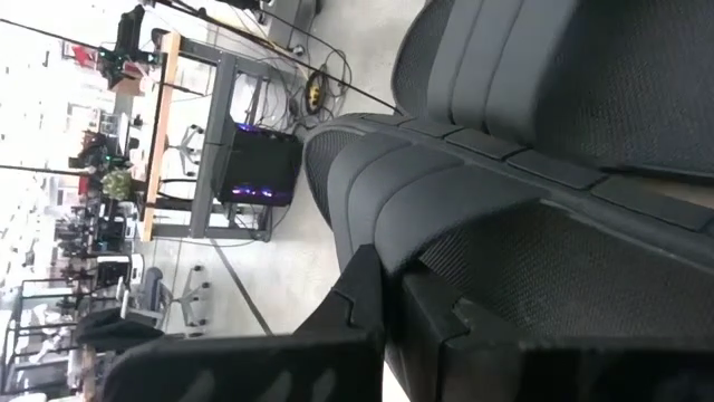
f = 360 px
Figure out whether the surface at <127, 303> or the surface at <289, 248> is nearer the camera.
surface at <289, 248>
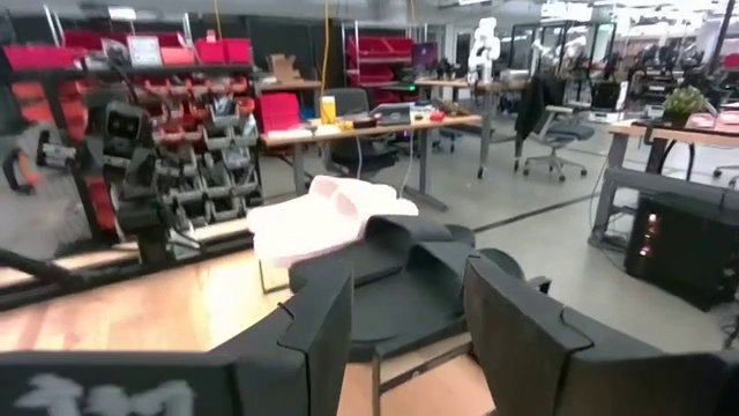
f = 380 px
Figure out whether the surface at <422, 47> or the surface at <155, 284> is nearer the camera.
surface at <155, 284>
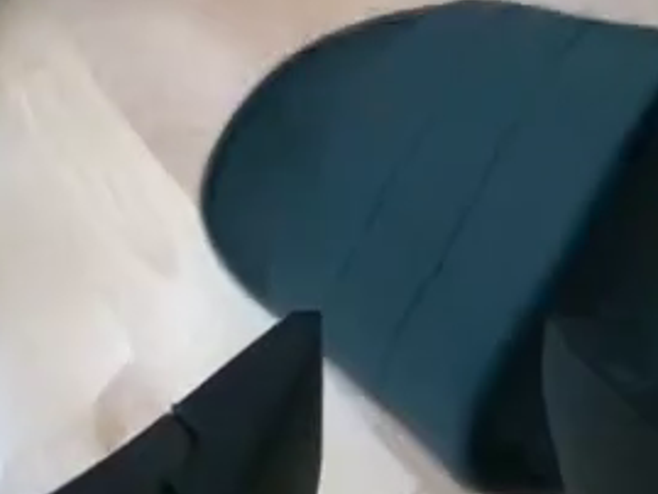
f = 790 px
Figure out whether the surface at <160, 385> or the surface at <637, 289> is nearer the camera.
surface at <637, 289>
